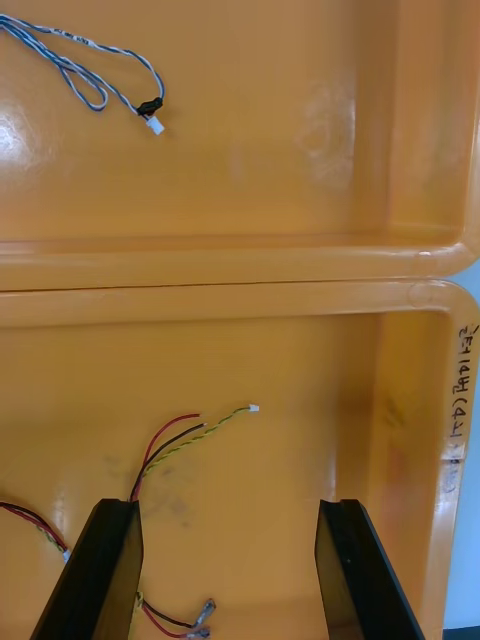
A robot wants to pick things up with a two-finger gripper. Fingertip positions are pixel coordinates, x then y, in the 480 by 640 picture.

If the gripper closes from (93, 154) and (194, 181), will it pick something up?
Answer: No

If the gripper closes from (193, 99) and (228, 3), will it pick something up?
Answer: No

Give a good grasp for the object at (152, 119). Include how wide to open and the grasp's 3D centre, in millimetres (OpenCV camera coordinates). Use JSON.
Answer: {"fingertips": [[117, 117], [183, 121]], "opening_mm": 35, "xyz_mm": [-44, -107, 210]}

